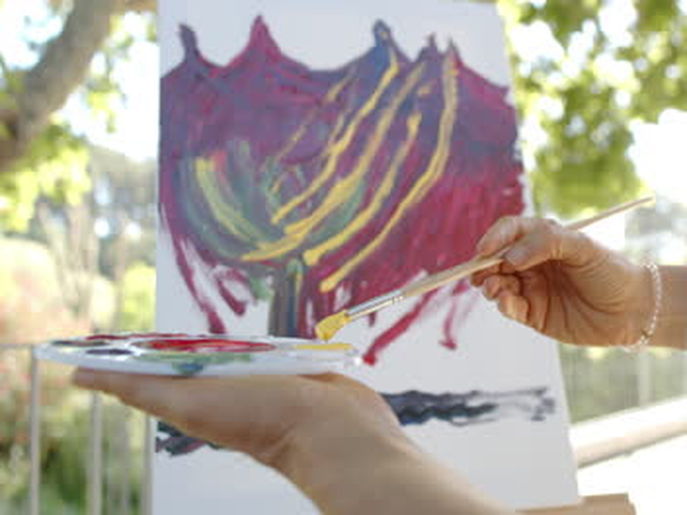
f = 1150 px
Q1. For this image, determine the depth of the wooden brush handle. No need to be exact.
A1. ~71 cm.

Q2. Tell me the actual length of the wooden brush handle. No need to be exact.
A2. ~16 cm.

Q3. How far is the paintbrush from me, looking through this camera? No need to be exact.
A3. ~69 cm.

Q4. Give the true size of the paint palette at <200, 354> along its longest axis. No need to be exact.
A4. ~15 cm.

